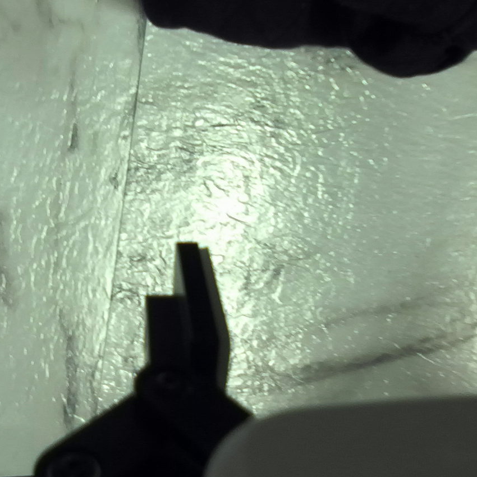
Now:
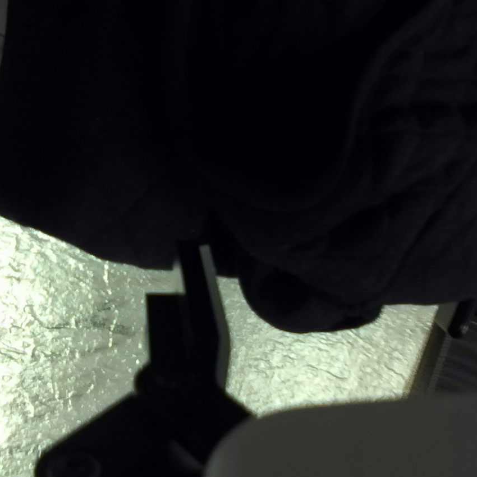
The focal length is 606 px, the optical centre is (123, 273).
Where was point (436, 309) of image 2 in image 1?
out of view
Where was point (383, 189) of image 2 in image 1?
out of view
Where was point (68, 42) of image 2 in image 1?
out of view
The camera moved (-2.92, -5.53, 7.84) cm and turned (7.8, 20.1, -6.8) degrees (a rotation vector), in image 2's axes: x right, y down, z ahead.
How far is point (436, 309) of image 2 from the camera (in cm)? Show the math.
Same point in image 1: out of view, so can't triangulate
Estimated depth: about 38.0 cm
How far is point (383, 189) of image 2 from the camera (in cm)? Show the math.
Same point in image 1: out of view, so can't triangulate
Estimated depth: about 16.6 cm
